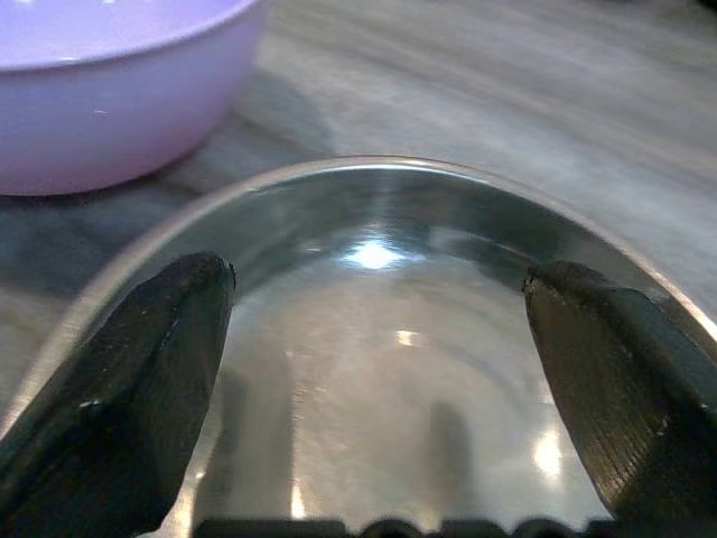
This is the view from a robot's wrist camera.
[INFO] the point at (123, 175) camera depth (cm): 14.2
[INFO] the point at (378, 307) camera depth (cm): 14.0
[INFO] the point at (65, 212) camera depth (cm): 15.0
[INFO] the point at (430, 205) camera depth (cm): 14.2
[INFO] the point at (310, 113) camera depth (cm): 20.5
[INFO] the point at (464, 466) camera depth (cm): 11.4
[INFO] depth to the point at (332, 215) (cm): 13.9
